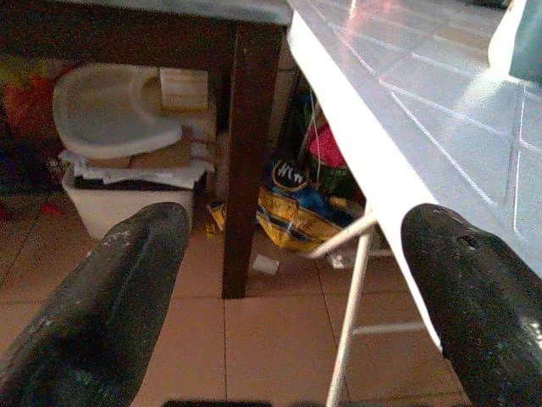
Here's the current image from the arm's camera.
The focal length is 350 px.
Input: What distance is the bin near x=127, y=203 from the camera at, in centimeters? A rough figure will do.
Output: 89 centimeters
Input: Can you tell me which is farther away, the spot at pixel x=523, y=91 or the spot at pixel x=280, y=253?
Output: The spot at pixel x=280, y=253
Input: Compare the depth of the spot at pixel x=464, y=125 and the spot at pixel x=142, y=309; which is closer to the camera?
Output: The spot at pixel x=142, y=309
